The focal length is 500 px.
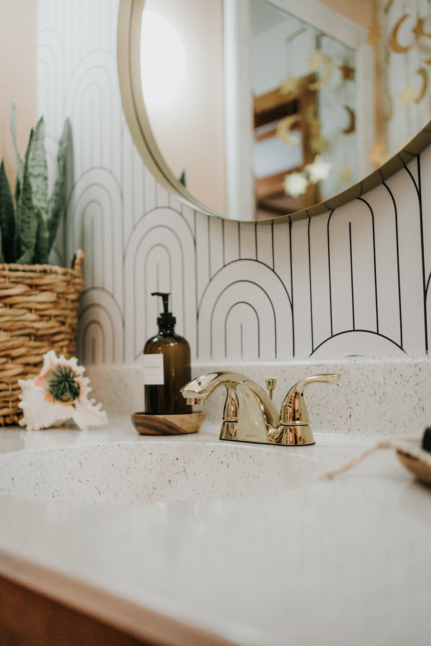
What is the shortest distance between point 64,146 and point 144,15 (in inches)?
13.3

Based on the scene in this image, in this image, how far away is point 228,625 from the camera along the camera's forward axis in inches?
8.1

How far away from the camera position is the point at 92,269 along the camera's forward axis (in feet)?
3.70

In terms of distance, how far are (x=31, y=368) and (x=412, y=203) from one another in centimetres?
70

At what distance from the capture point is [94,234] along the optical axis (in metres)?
1.13

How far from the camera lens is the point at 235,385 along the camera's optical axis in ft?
2.28

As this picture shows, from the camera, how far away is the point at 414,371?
63cm

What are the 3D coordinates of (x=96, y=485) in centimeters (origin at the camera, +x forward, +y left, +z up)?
(68, 16, -22)

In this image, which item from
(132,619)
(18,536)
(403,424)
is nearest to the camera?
(132,619)

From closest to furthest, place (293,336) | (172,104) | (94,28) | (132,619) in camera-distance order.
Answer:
(132,619)
(293,336)
(172,104)
(94,28)

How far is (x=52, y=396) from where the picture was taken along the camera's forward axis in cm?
86

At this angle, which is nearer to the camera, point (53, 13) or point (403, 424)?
point (403, 424)

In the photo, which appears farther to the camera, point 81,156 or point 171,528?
point 81,156

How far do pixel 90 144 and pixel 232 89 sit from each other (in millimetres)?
442

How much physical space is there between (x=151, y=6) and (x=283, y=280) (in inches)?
24.9

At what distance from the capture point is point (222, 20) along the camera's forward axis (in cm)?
86

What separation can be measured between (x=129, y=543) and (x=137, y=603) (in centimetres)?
8

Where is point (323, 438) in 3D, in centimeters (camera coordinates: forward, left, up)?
(69, -15, -16)

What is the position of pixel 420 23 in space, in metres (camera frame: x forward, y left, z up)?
(0.63, -0.26, 0.38)

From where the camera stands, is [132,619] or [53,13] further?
[53,13]

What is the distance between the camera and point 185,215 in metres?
0.94

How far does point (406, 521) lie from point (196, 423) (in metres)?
0.49

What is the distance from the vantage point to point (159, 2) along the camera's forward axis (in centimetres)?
97
